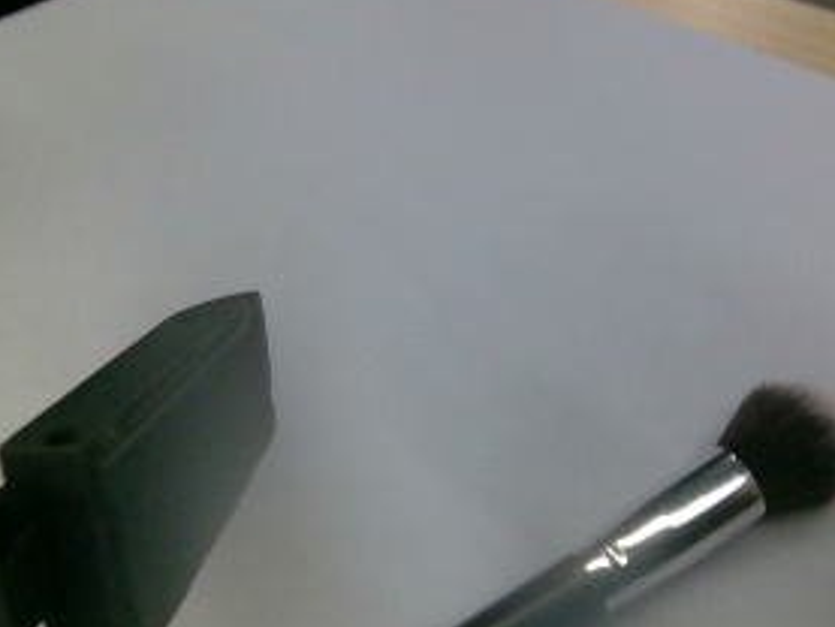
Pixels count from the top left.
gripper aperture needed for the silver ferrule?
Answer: 1.8cm
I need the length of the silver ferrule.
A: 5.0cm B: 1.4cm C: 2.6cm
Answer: A
